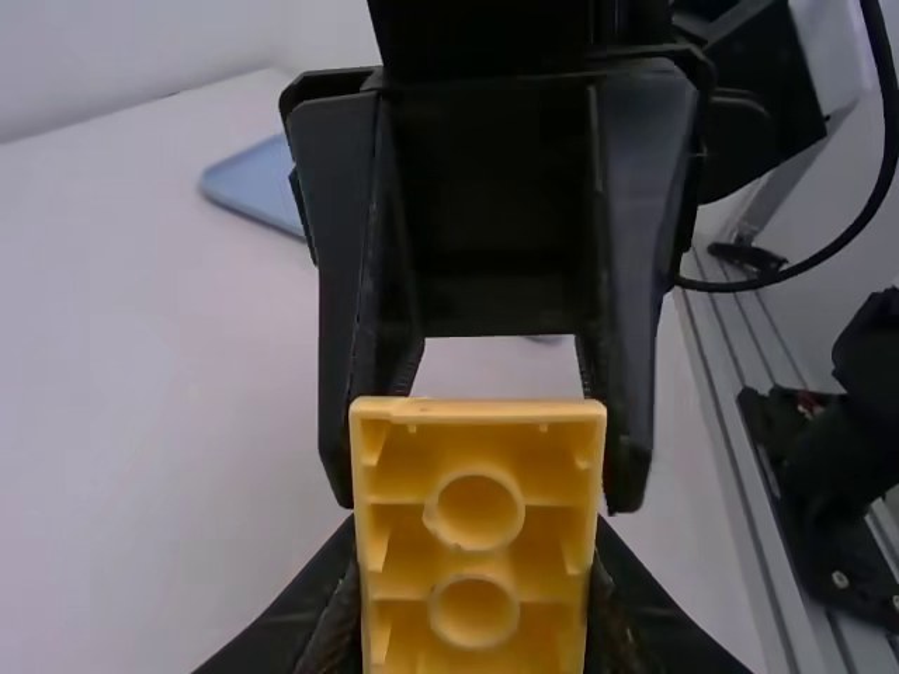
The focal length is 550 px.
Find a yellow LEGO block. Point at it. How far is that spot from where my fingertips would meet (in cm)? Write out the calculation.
Where the fingertips would meet: at (464, 541), depth ≈ 9.5 cm
Yellow LEGO block: at (472, 560), depth ≈ 7.3 cm
Forward = object depth - fingertip depth = 7.3 - 9.5 = -2.2 cm
Right of the fingertips ≈ 0.1 cm
Down from the fingertips ≈ -0.5 cm
Total distance = √(forward² + right² + down²) = √((-2.2)² + 0.1² + (-0.5)²) = 2.3 cm
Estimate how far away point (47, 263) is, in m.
0.38
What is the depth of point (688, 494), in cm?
43.1
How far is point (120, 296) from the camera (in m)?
0.38
